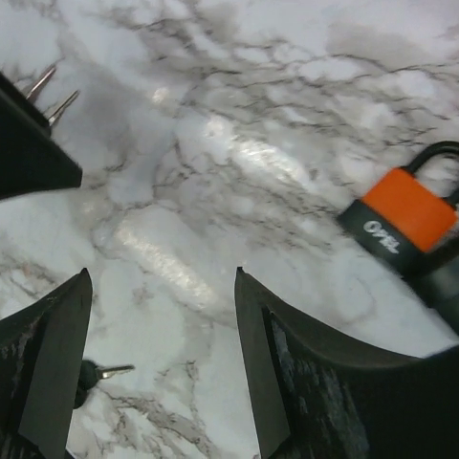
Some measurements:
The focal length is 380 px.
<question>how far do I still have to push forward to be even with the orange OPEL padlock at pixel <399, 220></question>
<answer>about 4.6 centimetres</answer>
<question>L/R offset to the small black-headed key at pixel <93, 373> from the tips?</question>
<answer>left 5.7 centimetres</answer>
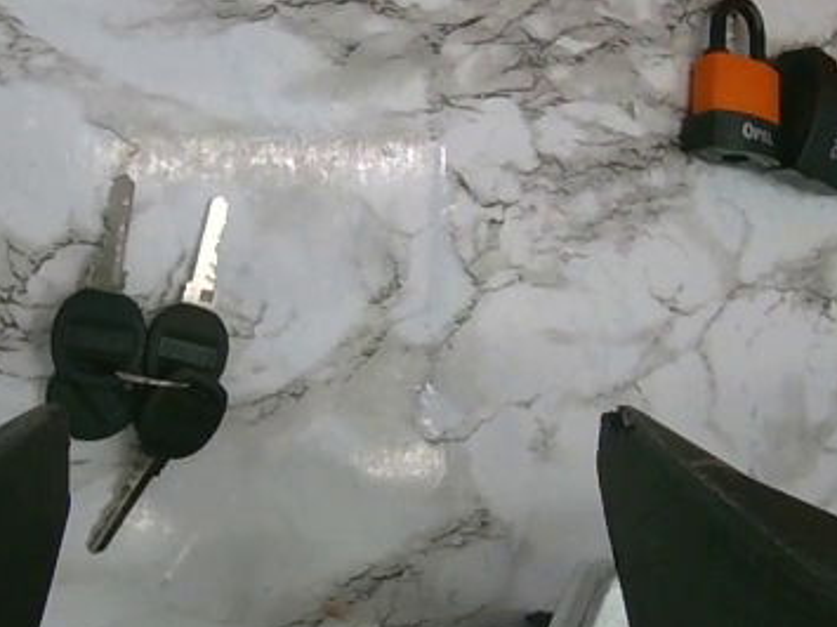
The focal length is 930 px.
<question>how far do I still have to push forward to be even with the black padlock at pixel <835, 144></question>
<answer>about 23.8 centimetres</answer>
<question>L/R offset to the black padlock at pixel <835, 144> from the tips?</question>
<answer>right 21.3 centimetres</answer>
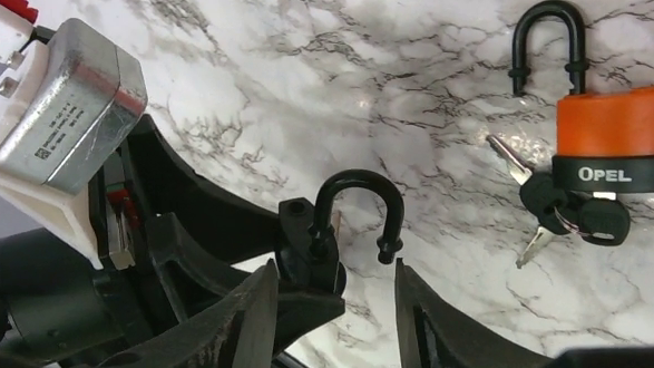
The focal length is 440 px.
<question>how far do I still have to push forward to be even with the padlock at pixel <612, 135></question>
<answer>about 6.1 centimetres</answer>
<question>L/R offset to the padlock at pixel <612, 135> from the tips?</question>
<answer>right 11.5 centimetres</answer>
